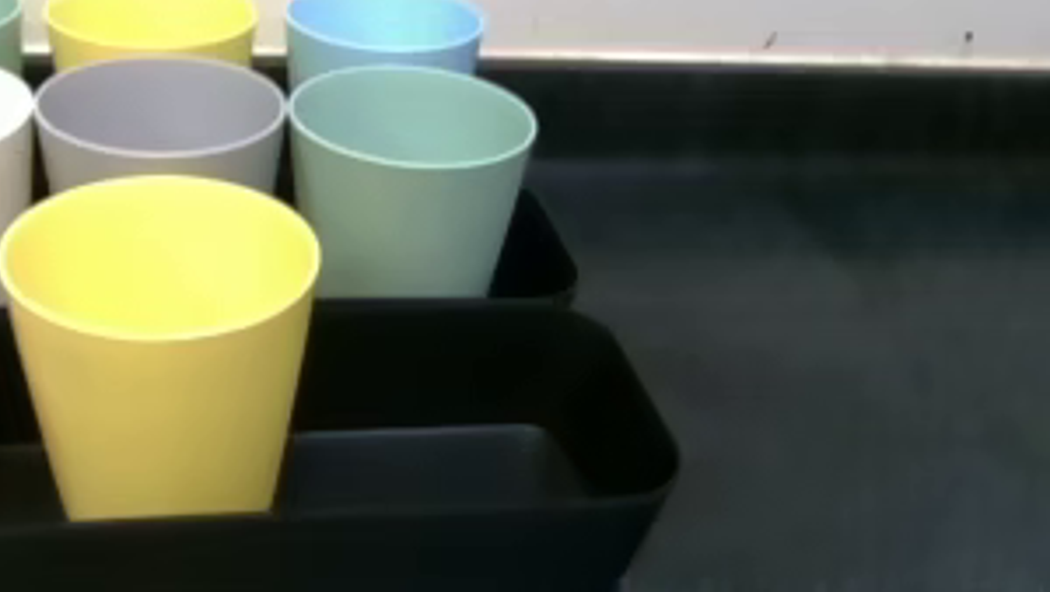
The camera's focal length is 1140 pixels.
[request] Determine whether the yellow cup at <155, 264> must move left or right to become horizontally centred in the image.
[A] left [B] right
[reply] [B]
[request] Looking at the frame, which way is the tray at <481, 464> from the yellow cup at <155, 264>, up or down?
[A] down [B] up
[reply] [A]
[request] Is the yellow cup at <155, 264> thinner than 5.3 in in width?
[A] Yes [B] No
[reply] [A]
[request] Toward the yellow cup at <155, 264>: must the tray at <481, 464> shift left or right in the frame?
[A] left [B] right
[reply] [A]
